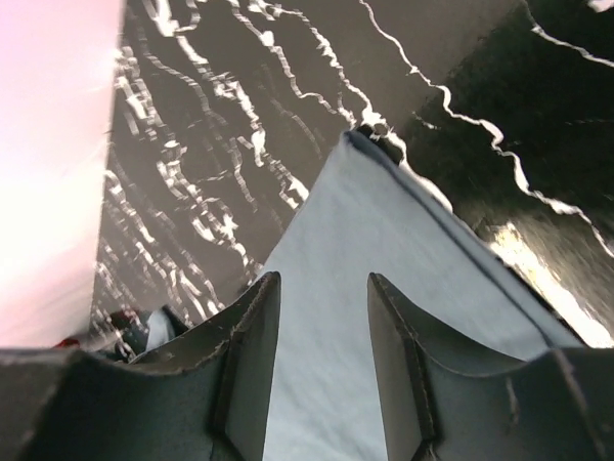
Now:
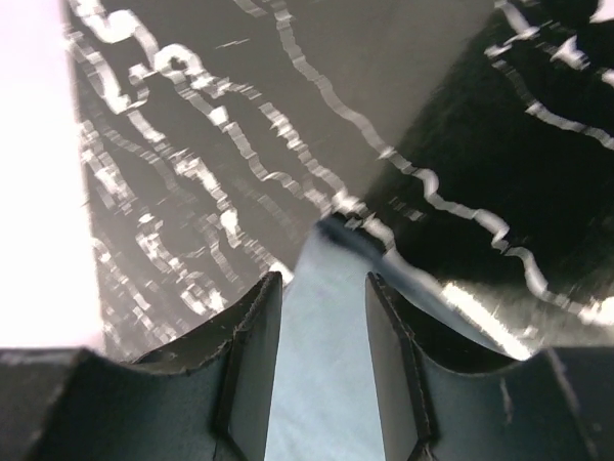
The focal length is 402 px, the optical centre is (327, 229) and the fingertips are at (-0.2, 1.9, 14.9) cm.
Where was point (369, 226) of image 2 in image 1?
[387, 140]
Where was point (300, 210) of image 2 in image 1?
[327, 127]
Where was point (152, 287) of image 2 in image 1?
[163, 217]
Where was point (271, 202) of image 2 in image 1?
[301, 121]
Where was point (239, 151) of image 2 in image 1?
[284, 70]
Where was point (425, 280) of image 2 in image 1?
[428, 186]
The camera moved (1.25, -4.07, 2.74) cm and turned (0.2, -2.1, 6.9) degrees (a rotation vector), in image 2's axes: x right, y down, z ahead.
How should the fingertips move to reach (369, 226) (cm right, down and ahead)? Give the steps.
In image 1: (387, 140)
Lens distortion: small
Without the rotation = (387, 140) rotated by (-0.2, 2.1, -6.9) degrees = (391, 133)
Parallax in y = 133 − 226 = -93 px
Pixels from centre = 133 − 229 = -96 px
Depth = (focal length × move down − pixels from centre × move ahead) ÷ parallax = (402 × (-4.07) − (-96) × 2.74) ÷ (-93) = (-1636.14 − (-263.04)) ÷ (-93) = -1373.1 ÷ (-93) = 14.8 cm
Right of the camera = (x − centre x) × depth ÷ focal length = (369 − 327) × 14.8 ÷ 402 = 1.5 cm
Down from the camera = (y − centre y) × depth ÷ focal length = (226 − 229) × 14.8 ÷ 402 = -0.1 cm
Offset = (right, down, depth) − fingertips = (1.5, -0.1, 14.8) − (-0.2, 1.9, 14.9) = (1.7, -2.0, -0.1) cm
Between the fingers? maybe
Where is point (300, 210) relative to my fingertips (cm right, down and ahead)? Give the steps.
In image 1: (327, 127)
Lens distortion: small
Without the rotation = (327, 127) rotated by (-0.2, 2.1, -6.9) degrees = (330, 128)
Parallax in y = 128 − 210 = -82 px
Pixels from centre = 128 − 229 = -101 px
Depth = (focal length × move down − pixels from centre × move ahead) ÷ parallax = (402 × (-4.07) − (-101) × 2.74) ÷ (-82) = (-1636.14 − (-276.74)) ÷ (-82) = -1359.4 ÷ (-82) = 16.6 cm
Right of the camera = (x − centre x) × depth ÷ focal length = (300 − 327) × 16.6 ÷ 402 = -1.1 cm
Down from the camera = (y − centre y) × depth ÷ focal length = (210 − 229) × 16.6 ÷ 402 = -0.8 cm
Offset = (right, down, depth) − fingertips = (-1.1, -0.8, 16.6) − (-0.2, 1.9, 14.9) = (-0.9, -2.7, 1.7) cm
Between the fingers? no
